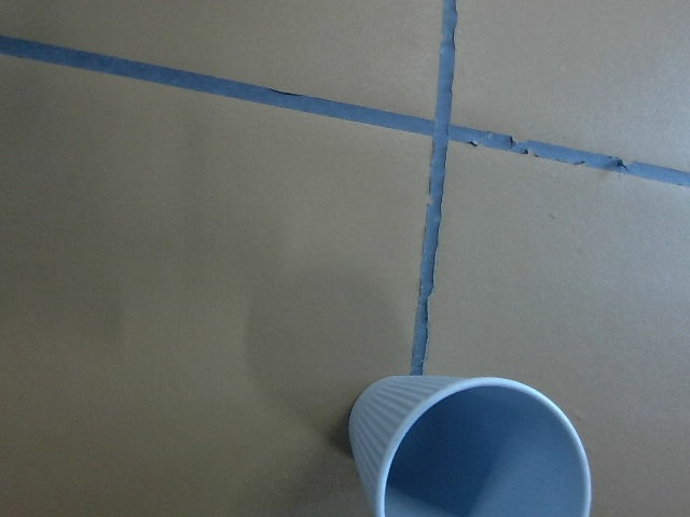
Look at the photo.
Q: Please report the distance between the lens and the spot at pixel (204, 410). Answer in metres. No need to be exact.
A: It's roughly 0.26 metres from the lens.
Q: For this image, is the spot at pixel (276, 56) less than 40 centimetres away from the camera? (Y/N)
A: Y
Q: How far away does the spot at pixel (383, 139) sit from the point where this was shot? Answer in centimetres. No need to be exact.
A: Estimated at 30 centimetres.
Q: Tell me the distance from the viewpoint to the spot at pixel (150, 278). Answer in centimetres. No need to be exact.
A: 26 centimetres or so.
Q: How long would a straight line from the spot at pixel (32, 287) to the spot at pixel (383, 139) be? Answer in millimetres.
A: Roughly 204 millimetres in a straight line.
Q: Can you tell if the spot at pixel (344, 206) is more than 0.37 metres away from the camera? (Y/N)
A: N
